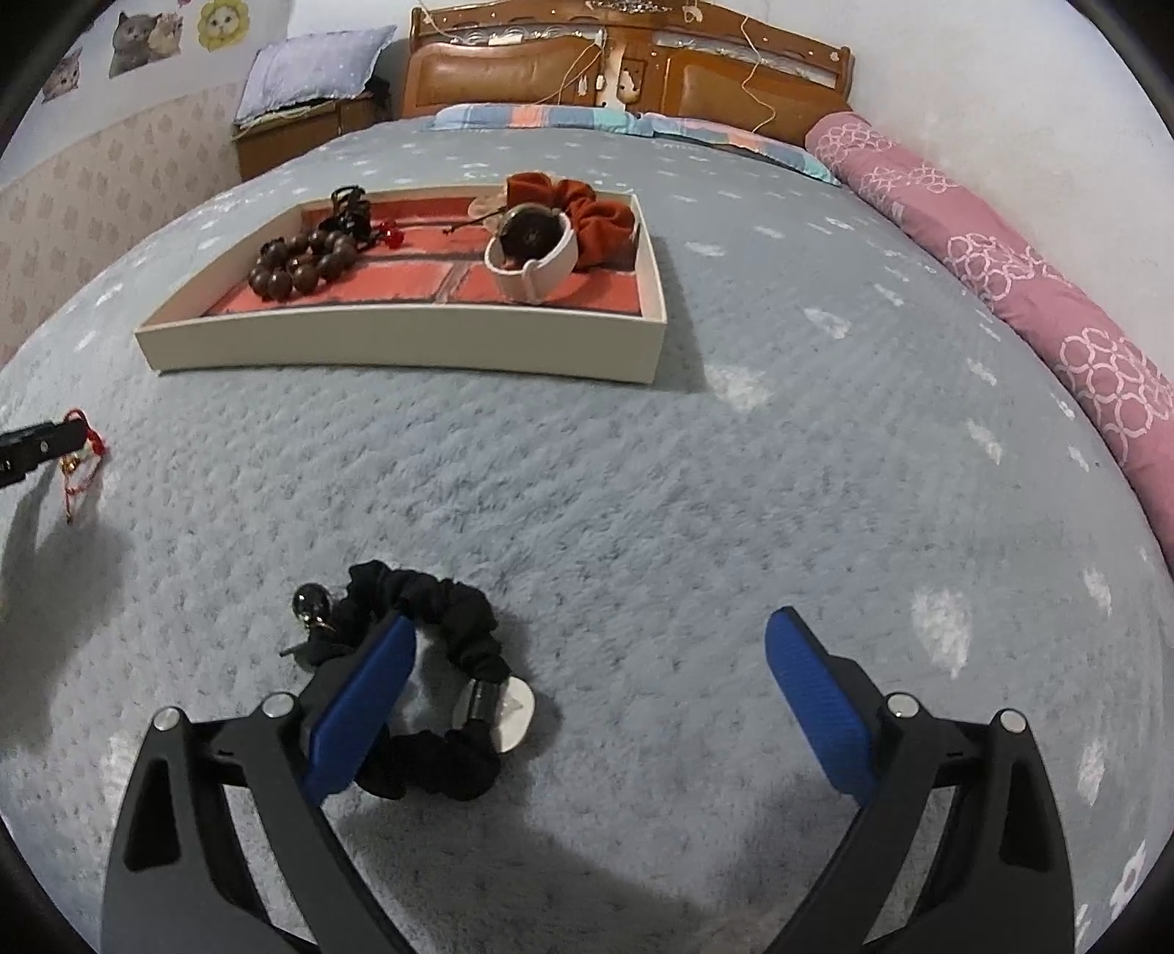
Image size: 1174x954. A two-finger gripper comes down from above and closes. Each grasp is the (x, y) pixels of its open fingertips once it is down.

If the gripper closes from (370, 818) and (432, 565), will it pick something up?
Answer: Yes

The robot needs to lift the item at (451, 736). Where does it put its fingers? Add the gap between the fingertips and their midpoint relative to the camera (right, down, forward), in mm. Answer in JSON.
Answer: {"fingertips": [[409, 675], [504, 575]], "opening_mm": 42, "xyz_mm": [-38, 41, 122]}

